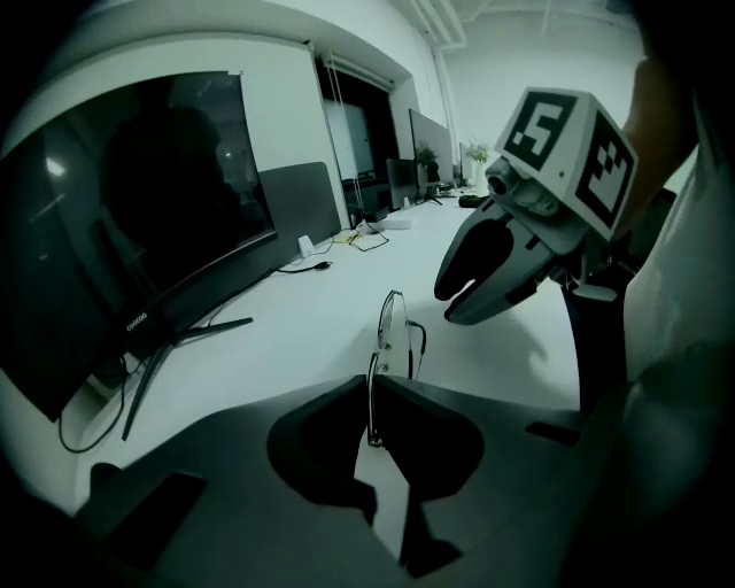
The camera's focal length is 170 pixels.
how far past pixel (495,273) is pixel (310,138), depth-wise
1: 18.9 inches
2: 37.3 inches
3: 13.5 inches
4: 26.6 inches
1: 18.9 inches
how far past pixel (503,183) is pixel (340,320), depth-wise
1: 10.3 inches
2: 5.9 inches
3: 18.1 inches
4: 31.6 inches
2: 5.9 inches
Range to pixel (254,204)?
1: 23.4 inches
2: 11.4 inches
3: 99.2 inches
4: 48.2 inches
2: 11.4 inches
How far is pixel (248,163) from where the picture was taken?
1: 9.7 inches
2: 2.9 inches
3: 5.3 inches
4: 1.6 inches
1: 9.7 inches
Calculate the distance from pixel (431,322) to pixel (340,320).
1: 5.0 inches
2: 7.3 inches
1: 5.0 inches
Distance of pixel (431,322) from the lens?
1: 8.5 inches
2: 16.7 inches
1: 8.5 inches
how far away is pixel (503,183) from pixel (248,163)
1: 31.1 inches
2: 8.1 inches
3: 15.8 inches
4: 61.1 inches
3: 15.8 inches
If you stretched a string from pixel (495,273) straight to pixel (310,138), how long would it be?
1: 19.1 inches
2: 124.5 inches
3: 35.6 inches
4: 66.6 inches
3: 35.6 inches
